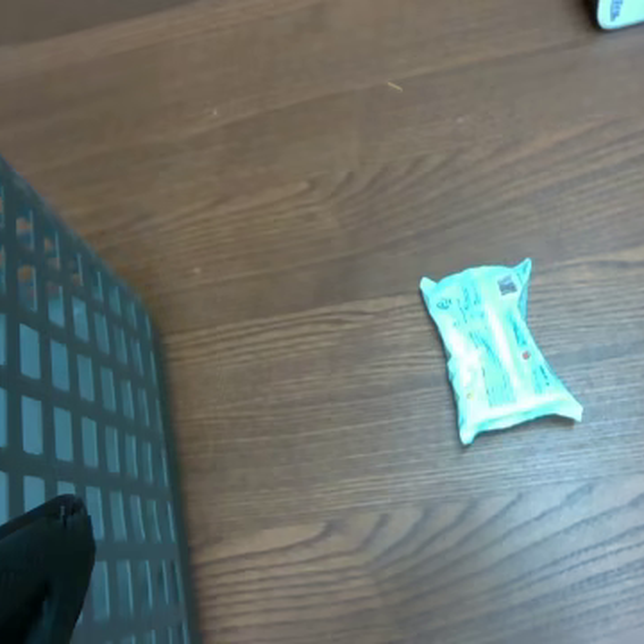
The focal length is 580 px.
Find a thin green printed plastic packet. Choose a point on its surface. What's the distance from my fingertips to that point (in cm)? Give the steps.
Where the fingertips would meet: pixel (384, 528), depth ≈ 9.5 cm
Thin green printed plastic packet: pixel (508, 390), depth ≈ 39.1 cm
Ahead = object depth - fingertip depth = 39.1 - 9.5 = 29.6 cm
Right of the fingertips ≈ 8.0 cm
Down from the fingertips ≈ 1.2 cm
Total distance = √(ahead² + right² + down²) = √(29.6² + 8.0² + 1.2²) = 30.7 cm
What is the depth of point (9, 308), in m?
0.26
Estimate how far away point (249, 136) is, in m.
0.54
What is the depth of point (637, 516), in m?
0.38
